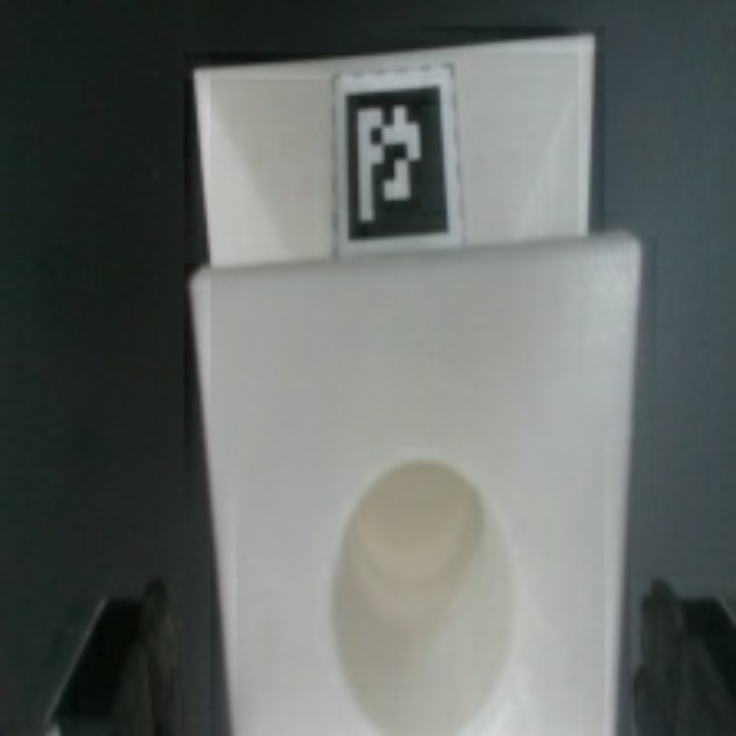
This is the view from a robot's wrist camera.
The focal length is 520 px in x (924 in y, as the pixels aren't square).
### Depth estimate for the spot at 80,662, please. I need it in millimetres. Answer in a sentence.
The depth at the spot at 80,662 is 71 millimetres.

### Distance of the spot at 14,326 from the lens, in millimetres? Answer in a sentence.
The distance between the camera and the spot at 14,326 comes out to 132 millimetres.

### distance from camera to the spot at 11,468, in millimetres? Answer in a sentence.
The z-distance from the camera to the spot at 11,468 is 138 millimetres.

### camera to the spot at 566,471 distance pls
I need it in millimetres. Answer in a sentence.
The photo places the spot at 566,471 at a depth of 70 millimetres.

